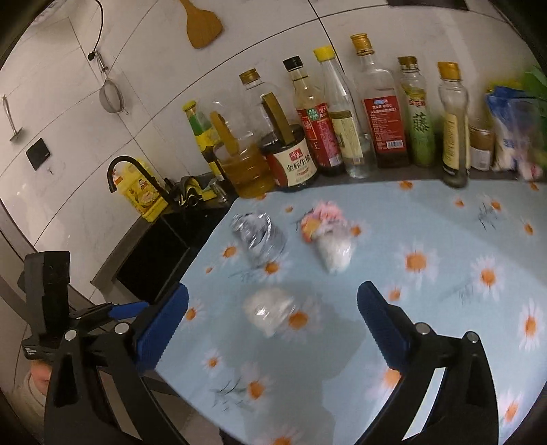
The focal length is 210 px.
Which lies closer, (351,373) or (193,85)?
(351,373)

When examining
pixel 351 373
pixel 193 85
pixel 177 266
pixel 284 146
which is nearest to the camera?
pixel 351 373

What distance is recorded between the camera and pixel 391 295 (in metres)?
0.20

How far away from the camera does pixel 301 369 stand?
0.19m

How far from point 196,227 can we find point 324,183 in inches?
17.81

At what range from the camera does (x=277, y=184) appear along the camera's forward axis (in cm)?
44.7

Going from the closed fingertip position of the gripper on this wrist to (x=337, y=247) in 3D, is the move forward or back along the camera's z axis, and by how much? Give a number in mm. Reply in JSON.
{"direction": "forward", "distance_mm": 107}

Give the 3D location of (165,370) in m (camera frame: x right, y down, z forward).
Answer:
(-0.167, 0.227, 0.244)

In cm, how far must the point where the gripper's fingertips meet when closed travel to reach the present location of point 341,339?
12.9

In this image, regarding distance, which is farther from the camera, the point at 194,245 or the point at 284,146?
the point at 194,245

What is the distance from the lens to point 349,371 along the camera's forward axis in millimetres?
164

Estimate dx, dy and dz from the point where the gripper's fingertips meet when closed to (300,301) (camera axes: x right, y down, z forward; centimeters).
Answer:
(3.6, 5.7, 12.3)

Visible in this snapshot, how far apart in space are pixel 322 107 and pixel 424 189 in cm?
22.5

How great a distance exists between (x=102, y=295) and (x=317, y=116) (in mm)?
885

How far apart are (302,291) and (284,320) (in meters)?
0.04

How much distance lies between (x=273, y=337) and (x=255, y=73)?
1.382 ft

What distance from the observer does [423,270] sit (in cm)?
19.9

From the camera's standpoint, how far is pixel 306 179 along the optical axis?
0.41 metres

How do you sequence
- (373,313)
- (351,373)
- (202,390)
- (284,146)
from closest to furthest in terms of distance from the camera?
(373,313) < (351,373) < (202,390) < (284,146)

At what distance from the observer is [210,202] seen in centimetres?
58.5

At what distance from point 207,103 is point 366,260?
1.667 feet

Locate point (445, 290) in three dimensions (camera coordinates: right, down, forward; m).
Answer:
(0.195, 0.070, 0.167)

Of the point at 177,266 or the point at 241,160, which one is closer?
the point at 241,160

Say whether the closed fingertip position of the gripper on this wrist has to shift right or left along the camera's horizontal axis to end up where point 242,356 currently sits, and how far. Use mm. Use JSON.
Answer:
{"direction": "left", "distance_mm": 37}

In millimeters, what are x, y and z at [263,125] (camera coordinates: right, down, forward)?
(-16, -208, 396)

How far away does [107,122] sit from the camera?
570 mm

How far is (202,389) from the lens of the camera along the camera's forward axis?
205 millimetres
